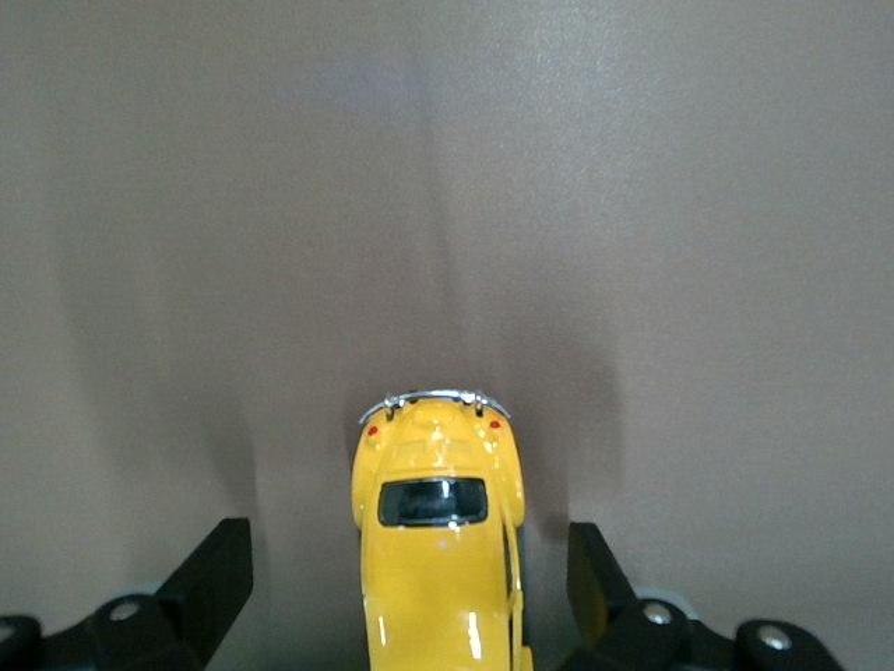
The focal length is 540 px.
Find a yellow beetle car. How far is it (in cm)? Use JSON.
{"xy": [436, 481], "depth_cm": 13.0}
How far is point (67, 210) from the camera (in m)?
0.159
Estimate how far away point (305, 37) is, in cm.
15.3
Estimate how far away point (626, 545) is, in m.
0.160
